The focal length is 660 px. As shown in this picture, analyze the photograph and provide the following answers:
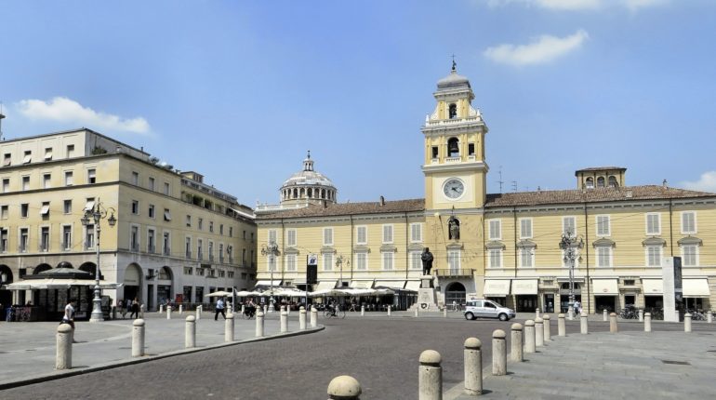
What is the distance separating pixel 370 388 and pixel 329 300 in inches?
1996

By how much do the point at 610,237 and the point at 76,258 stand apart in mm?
43704

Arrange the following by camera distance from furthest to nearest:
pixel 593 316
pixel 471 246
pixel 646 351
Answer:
pixel 471 246 → pixel 593 316 → pixel 646 351

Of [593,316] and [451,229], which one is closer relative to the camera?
[593,316]

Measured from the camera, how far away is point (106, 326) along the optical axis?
98.2ft

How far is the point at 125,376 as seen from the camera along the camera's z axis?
1235cm

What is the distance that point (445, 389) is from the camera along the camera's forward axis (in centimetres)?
1085

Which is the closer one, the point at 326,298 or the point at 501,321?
the point at 501,321

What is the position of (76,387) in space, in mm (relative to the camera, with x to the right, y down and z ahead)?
(-4665, 3107, 10992)

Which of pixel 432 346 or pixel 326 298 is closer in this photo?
pixel 432 346

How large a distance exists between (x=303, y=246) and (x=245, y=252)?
1005 centimetres

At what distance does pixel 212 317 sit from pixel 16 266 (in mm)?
23002

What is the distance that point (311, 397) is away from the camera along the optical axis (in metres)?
9.94

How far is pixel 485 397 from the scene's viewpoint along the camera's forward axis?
9766 millimetres

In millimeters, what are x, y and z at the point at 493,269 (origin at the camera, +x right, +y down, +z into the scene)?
(12159, 6226, 59562)

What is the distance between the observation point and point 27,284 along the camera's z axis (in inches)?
1388

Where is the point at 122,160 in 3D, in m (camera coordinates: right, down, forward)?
(-18.58, -3.12, 52.25)

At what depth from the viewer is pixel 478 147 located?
6156 centimetres

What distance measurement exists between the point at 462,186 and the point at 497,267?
810 centimetres

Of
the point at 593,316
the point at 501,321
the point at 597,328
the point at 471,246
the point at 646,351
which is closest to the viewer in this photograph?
the point at 646,351

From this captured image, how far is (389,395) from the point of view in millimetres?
10273

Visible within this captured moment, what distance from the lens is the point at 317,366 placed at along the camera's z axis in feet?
44.8

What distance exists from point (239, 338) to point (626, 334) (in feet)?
48.4
